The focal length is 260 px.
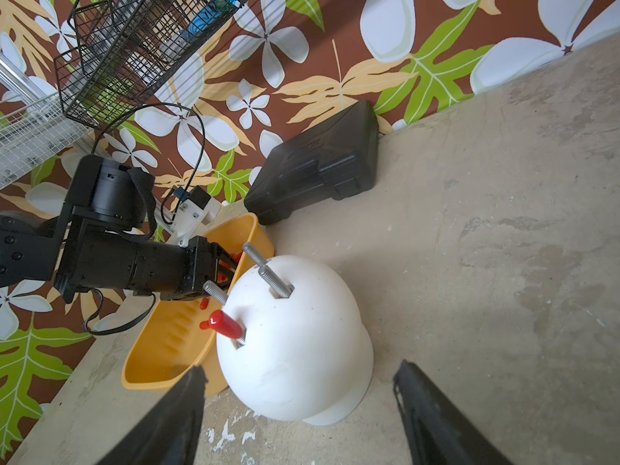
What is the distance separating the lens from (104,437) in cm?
35.6

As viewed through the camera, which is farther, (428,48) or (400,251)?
(428,48)

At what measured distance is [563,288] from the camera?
194 millimetres

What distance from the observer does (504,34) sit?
38.8cm

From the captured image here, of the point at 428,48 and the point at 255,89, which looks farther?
the point at 255,89

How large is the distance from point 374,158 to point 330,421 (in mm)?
328

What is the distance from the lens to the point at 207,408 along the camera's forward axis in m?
0.294

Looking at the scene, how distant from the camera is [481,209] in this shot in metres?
0.273

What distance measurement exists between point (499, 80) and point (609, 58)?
125 millimetres

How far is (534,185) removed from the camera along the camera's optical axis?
258mm

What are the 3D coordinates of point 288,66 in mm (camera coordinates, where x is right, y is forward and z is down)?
(-41, 476, -283)

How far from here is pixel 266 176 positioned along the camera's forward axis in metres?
0.479

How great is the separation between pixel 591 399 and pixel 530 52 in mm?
446

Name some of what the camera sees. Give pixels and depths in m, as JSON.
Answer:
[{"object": "dome", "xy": [292, 362], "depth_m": 0.162}]

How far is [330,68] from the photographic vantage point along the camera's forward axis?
464 mm

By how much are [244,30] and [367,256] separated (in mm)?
422

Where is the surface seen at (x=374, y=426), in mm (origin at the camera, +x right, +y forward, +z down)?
(48, 200, 137)

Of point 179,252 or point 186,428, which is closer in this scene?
point 186,428
